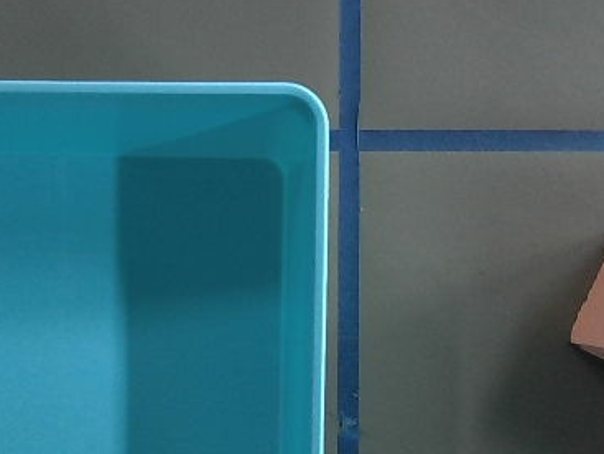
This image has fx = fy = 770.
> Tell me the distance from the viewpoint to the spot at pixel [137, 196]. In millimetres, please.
358
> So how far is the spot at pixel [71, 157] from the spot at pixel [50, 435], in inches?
5
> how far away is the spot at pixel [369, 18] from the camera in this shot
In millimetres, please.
371
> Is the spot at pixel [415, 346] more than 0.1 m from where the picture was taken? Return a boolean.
True
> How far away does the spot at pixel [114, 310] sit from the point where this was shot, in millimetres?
354
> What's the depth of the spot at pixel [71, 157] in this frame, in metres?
0.36
